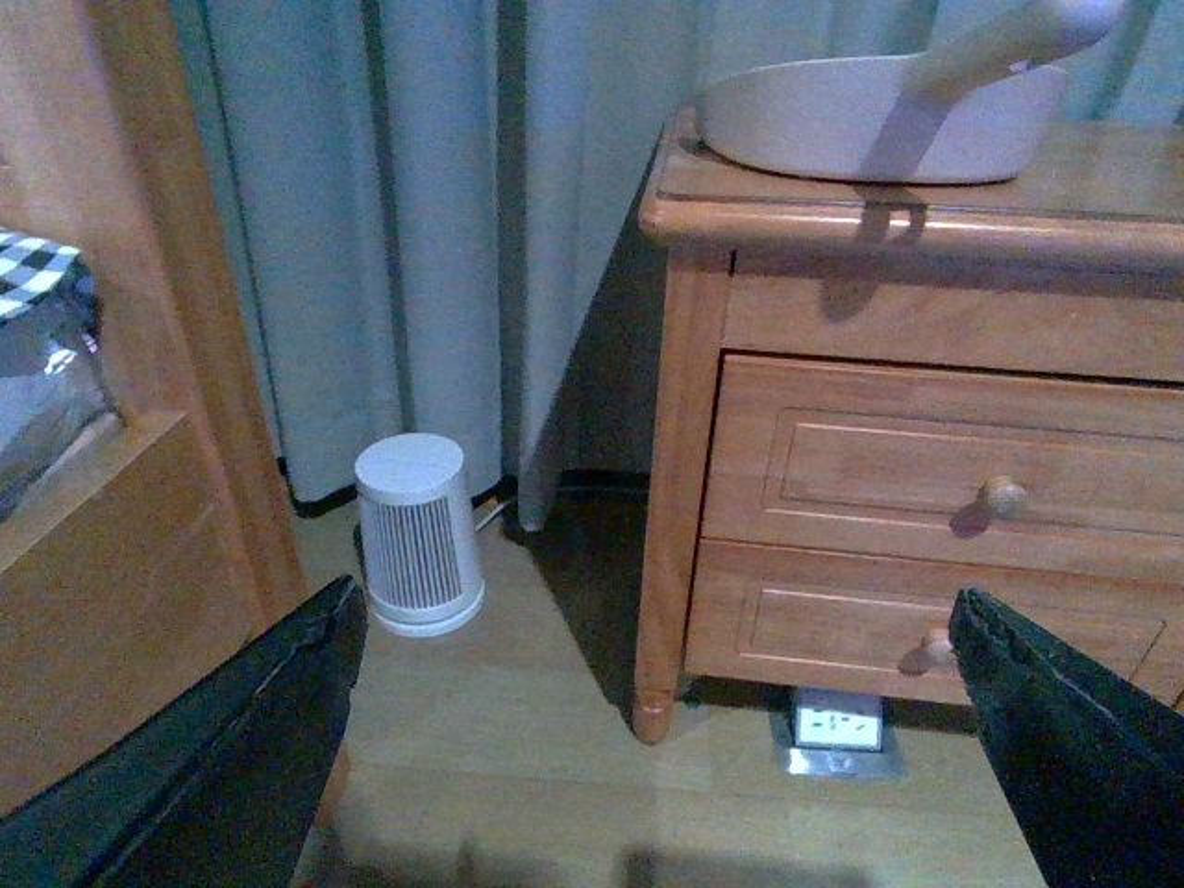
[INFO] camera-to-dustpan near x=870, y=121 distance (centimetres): 40.0
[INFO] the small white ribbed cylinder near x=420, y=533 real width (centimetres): 12.0
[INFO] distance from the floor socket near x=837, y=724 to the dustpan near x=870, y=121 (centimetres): 50.8
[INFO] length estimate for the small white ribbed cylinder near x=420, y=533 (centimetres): 22.1
